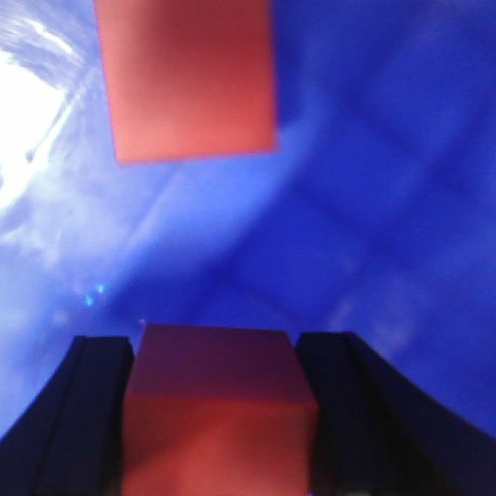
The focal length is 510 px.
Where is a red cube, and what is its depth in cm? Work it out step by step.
Location: (219, 417)
Edge pixels: (124, 410), (317, 410)
Size in pixels = 317 - 124 = 193 px
True size ≈ 3.3 cm
Depth = focal length * true size / size in pixels = 510 * 3.3 / 193 = 8.7 cm
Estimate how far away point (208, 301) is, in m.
0.17
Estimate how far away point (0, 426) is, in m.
0.16
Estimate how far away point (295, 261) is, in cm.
16.7
